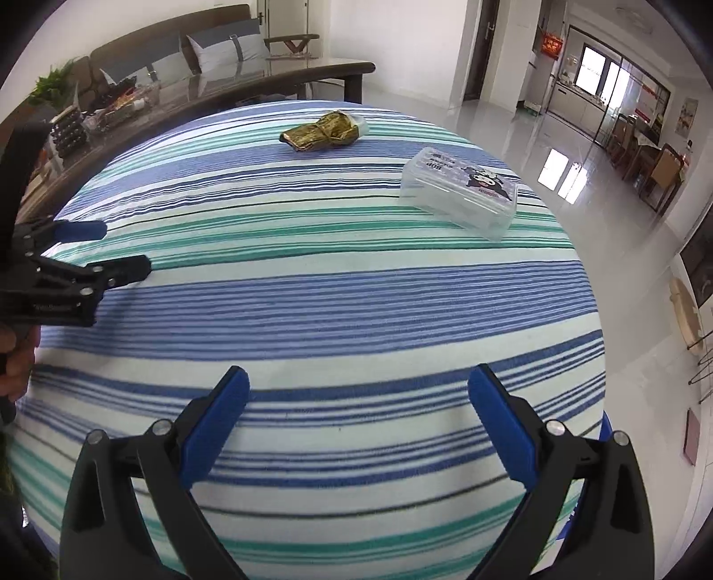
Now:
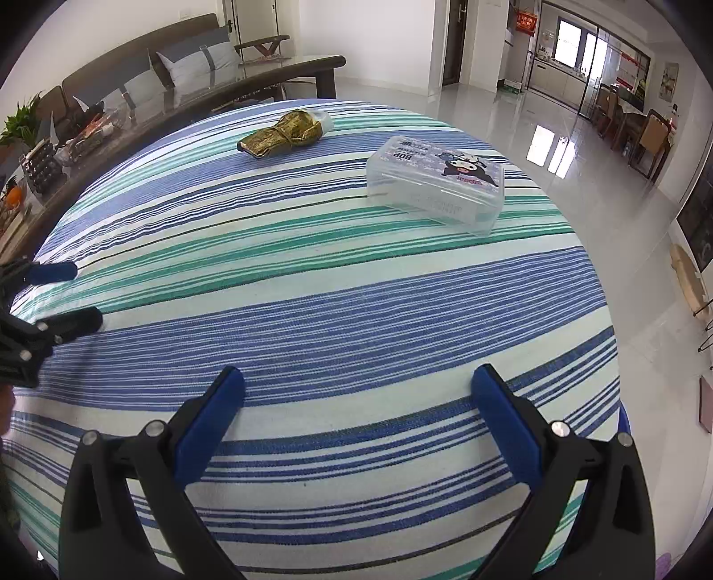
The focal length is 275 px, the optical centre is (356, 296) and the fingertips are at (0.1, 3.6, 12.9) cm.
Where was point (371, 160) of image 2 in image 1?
[407, 166]
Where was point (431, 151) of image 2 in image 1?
[457, 164]
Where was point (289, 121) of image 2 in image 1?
[330, 120]
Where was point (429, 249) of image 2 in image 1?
[449, 246]
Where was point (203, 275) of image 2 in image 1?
[248, 246]
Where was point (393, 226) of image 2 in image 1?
[420, 224]
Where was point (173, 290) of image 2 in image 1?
[218, 255]
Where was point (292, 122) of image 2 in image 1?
[333, 122]
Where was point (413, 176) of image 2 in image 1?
[442, 184]
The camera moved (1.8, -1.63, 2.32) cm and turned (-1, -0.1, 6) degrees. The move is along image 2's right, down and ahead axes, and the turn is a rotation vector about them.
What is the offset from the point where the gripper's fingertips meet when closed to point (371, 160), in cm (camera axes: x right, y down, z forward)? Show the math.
In image 1: (407, 166)
Lens distortion: too large to triangulate
Depth ≈ 16.1 cm
Right of the camera ≈ 1.0 cm
Down from the camera ≈ -8.7 cm
Offset = (right, down, depth) − fingertips = (1.0, -8.7, 16.1) − (0.1, 3.6, 12.9) = (0.9, -12.3, 3.2) cm
Would the fingertips close on that exact spot? no
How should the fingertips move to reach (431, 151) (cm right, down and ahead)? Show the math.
In image 1: (457, 164)
Lens distortion: too large to triangulate
Depth ≈ 16.8 cm
Right of the camera ≈ 5.3 cm
Down from the camera ≈ -10.1 cm
Offset = (right, down, depth) − fingertips = (5.3, -10.1, 16.8) − (0.1, 3.6, 12.9) = (5.2, -13.7, 3.9) cm
Would the fingertips close on that exact spot? no
